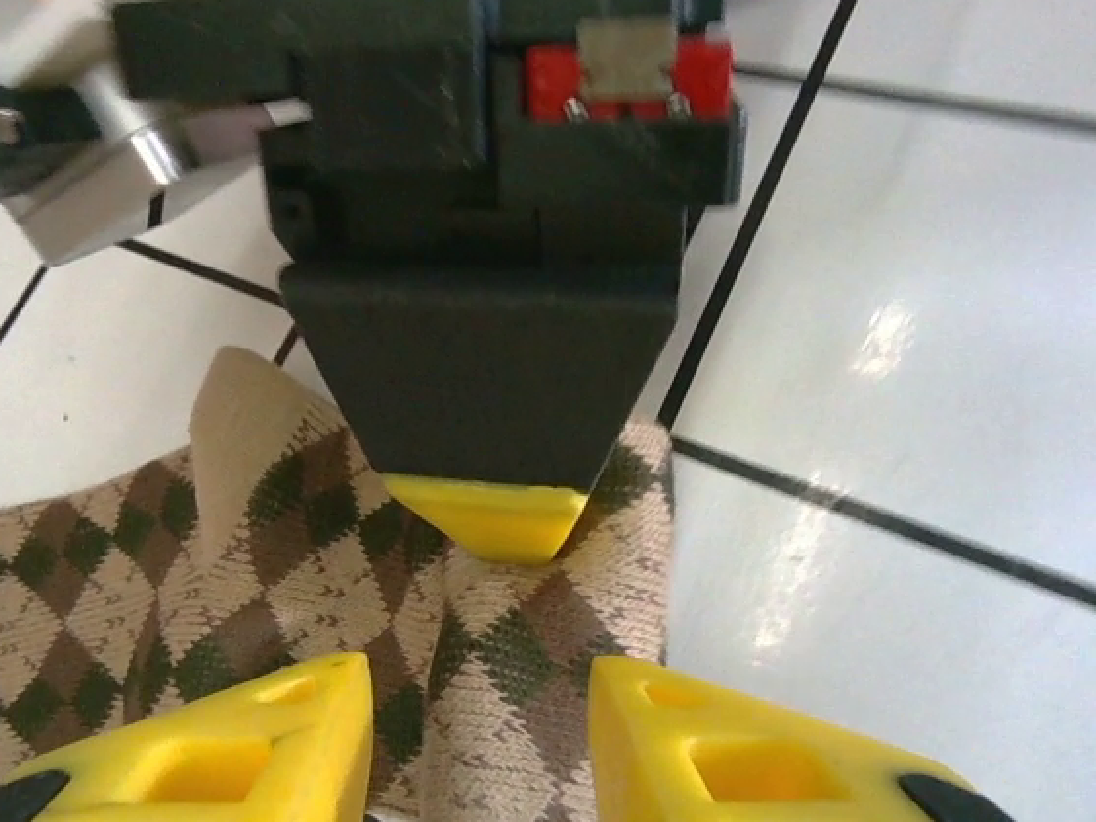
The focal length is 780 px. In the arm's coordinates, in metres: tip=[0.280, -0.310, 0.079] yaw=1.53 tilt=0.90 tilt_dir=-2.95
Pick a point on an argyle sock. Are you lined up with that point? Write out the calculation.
Argyle sock: pixel (83, 565)
Where the gripper would land if it went straight down: (537, 707)
Offset right in the image ≈ -0.119 m
Offset up in the image ≈ 0.034 m
Image right, in the arm's axes = (cos(yaw), sin(yaw)) = (cos(1.53), sin(1.53)) = (0.041, 0.999)
Image up, in the arm's axes = (-sin(yaw), cos(yaw)) = (-0.999, 0.041)
Move = offset right × image right + offset up × image up = -0.119 × (0.041, 0.999) + 0.034 × (-0.999, 0.041) = (-0.039, -0.117) m
New position = tip + move = (0.280, -0.310) + (-0.039, -0.117) = (0.241, -0.427) m
Distance to move = √((-0.039)² + (-0.117)²) = 0.123 m
Lined up (within 0.02 m)? 0.123 ≥ 0.02, so no
